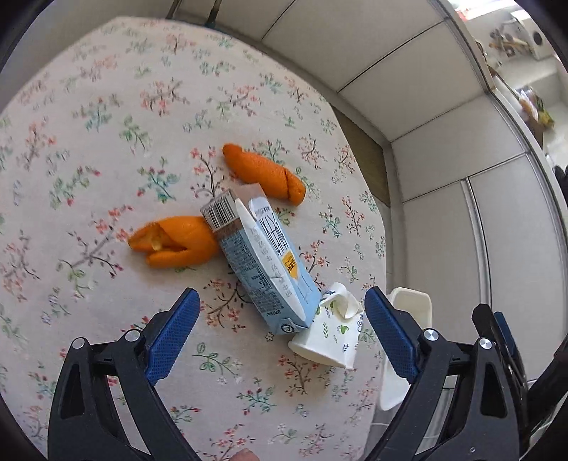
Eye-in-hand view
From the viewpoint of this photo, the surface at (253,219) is 15.0 cm away.
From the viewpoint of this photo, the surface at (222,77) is 21.7 cm away.
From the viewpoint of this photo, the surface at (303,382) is 19.0 cm away.
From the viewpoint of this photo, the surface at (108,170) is 13.6 cm away.
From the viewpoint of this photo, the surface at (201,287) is 16.4 cm away.
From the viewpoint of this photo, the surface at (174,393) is 12.3 cm away.
